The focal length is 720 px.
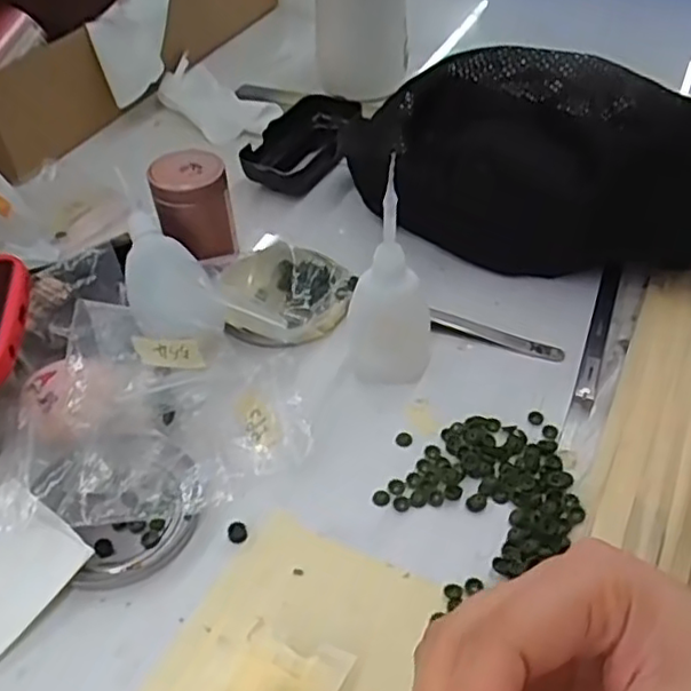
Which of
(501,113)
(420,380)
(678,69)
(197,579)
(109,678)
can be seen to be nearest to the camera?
(109,678)

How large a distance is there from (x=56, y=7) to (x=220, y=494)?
0.40 meters

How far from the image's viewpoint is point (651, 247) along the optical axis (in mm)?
428

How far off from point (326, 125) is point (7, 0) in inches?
9.29

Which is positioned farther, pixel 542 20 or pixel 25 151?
pixel 542 20

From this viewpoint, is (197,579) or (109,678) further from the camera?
(197,579)

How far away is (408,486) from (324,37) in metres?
0.41

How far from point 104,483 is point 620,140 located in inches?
12.45

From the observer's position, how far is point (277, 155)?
0.58 meters

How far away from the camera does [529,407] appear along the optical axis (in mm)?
376

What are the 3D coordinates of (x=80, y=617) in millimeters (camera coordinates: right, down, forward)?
(-111, 115, 304)

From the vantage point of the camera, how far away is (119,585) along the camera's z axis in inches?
12.34

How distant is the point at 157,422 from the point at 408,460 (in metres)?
0.13

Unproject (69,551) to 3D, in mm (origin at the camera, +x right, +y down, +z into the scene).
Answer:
(-118, 90, 312)

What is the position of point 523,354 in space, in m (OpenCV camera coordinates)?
(0.103, 0.006, 0.406)

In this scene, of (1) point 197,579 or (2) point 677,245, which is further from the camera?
(2) point 677,245

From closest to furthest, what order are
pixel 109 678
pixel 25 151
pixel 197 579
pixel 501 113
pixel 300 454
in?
pixel 109 678, pixel 197 579, pixel 300 454, pixel 501 113, pixel 25 151

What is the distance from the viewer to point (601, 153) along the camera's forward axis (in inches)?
15.40

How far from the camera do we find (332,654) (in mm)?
259

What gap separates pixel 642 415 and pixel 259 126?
367 millimetres

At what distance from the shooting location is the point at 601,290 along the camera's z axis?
1.425 ft

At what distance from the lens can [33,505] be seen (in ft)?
1.04

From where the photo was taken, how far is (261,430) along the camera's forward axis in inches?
14.54
